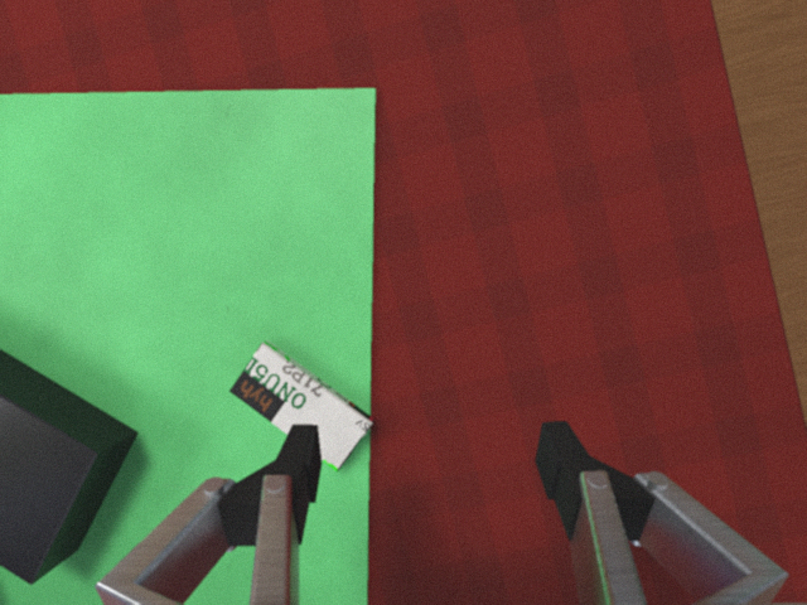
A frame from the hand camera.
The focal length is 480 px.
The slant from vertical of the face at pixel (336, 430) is 90 deg.
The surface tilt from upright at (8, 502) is 90 deg.
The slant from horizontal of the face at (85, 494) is 90 deg.
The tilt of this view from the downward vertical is 7 deg.
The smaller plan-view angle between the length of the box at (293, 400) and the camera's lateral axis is 36 deg.
